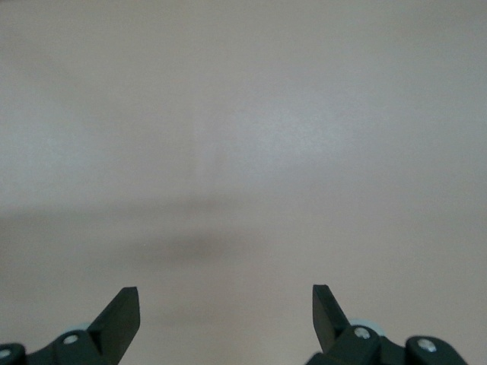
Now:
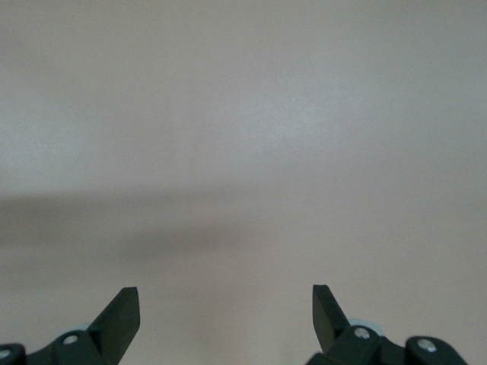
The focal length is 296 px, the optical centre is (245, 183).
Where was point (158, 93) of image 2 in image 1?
[179, 104]
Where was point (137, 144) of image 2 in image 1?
[155, 157]
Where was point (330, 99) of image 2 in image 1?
[358, 114]
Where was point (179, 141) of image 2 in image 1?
[199, 154]
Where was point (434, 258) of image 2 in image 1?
[466, 283]
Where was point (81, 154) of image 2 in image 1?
[96, 167]
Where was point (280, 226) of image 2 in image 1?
[304, 246]
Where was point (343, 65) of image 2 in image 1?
[372, 80]
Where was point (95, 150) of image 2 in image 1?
[111, 162]
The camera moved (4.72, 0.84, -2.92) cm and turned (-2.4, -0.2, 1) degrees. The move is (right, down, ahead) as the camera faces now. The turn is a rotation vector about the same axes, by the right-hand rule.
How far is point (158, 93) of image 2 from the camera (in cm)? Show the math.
In image 1: (179, 104)
Lens distortion: small
With the camera's turn undone = (179, 104) rotated by (2.4, 0.2, -1) degrees = (178, 92)
Shift in x = 178 - 158 = 20 px
Pixels from centre = 178 - 245 = -67 px
Depth = (focal length * move right - pixels from centre * move ahead) / shift = (296 * 4.72 - (-67) * (-2.92)) / 20 = (1397.12 - 195.64) / 20 = 1201.48 / 20 = 60.1 cm
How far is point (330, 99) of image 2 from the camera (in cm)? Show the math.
In image 1: (358, 114)
Lens distortion: small
With the camera's turn undone = (358, 114) rotated by (2.4, 0.2, -1) degrees = (359, 99)
Shift in x = 359 - 330 = 29 px
Pixels from centre = 359 - 245 = 114 px
Depth = (focal length * move right - pixels from centre * move ahead) / shift = (296 * 4.72 - 114 * (-2.92)) / 29 = (1397.12 - (-332.88)) / 29 = 1730 / 29 = 59.7 cm
